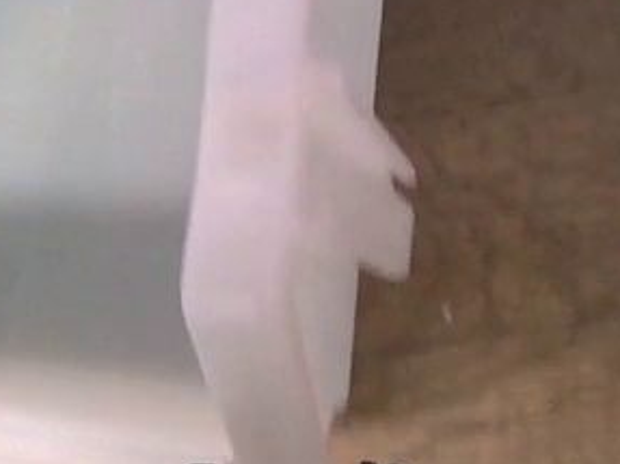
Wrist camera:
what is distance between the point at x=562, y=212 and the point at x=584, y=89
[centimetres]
About 2.3 cm apart.
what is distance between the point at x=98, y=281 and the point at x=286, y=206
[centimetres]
About 9.9 cm apart.
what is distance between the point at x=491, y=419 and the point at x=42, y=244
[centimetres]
About 9.7 cm apart.
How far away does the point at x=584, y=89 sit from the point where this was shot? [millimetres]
Its depth is about 152 mm.
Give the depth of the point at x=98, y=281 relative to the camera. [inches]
That's 6.7 in.
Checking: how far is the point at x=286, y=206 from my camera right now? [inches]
Close to 3.2 in.
